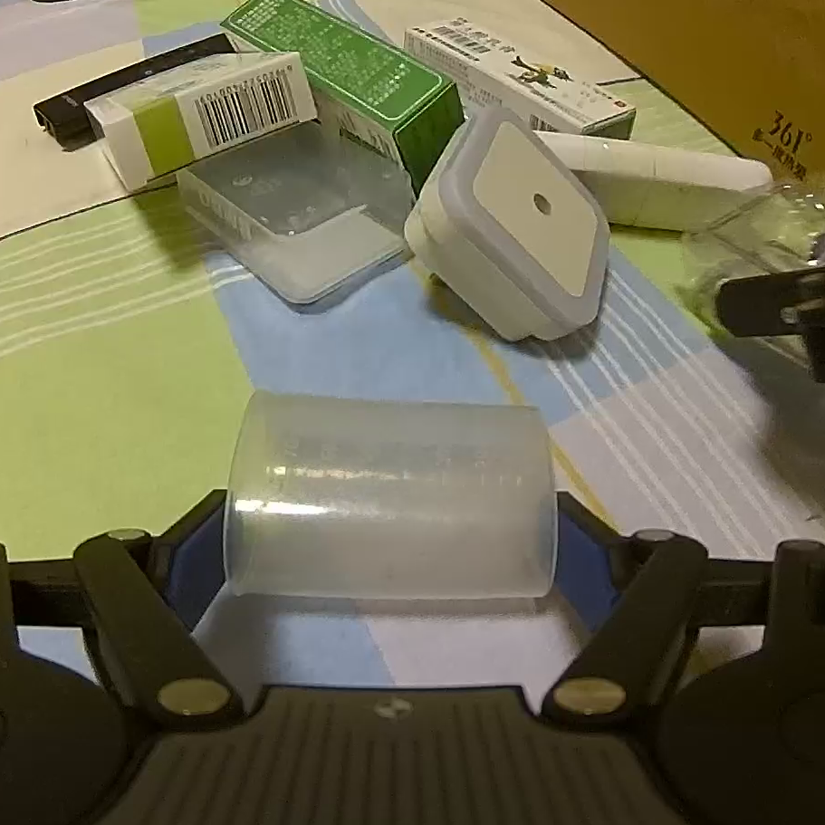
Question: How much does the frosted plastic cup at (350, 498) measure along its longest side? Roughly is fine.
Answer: 7 cm

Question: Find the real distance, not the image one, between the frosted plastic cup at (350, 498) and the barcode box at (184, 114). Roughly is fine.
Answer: 14 cm

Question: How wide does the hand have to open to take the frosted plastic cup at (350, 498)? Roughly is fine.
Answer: 4 cm

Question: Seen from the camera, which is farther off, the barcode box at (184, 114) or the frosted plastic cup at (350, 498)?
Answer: The barcode box

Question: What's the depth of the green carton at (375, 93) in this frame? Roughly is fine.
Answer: 22 cm

